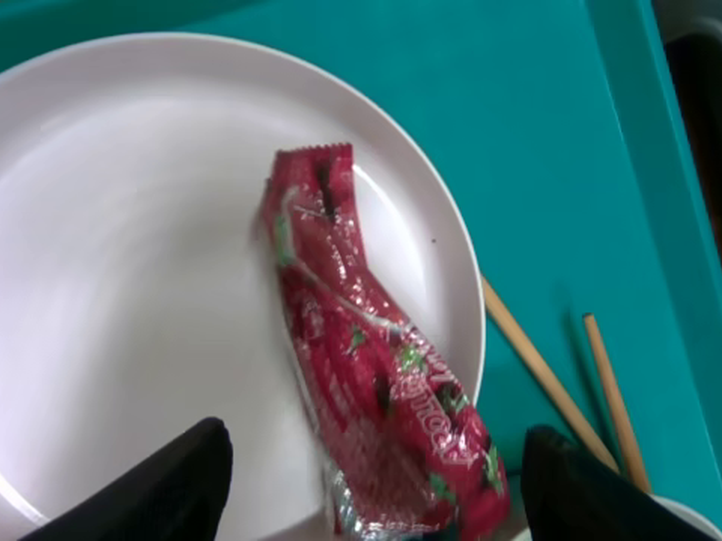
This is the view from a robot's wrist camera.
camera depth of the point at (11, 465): 15.8 centimeters
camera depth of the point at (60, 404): 16.1 centimeters
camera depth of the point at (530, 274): 19.0 centimeters
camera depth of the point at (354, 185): 17.0 centimeters
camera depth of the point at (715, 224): 20.0 centimeters
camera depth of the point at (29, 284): 15.8 centimeters
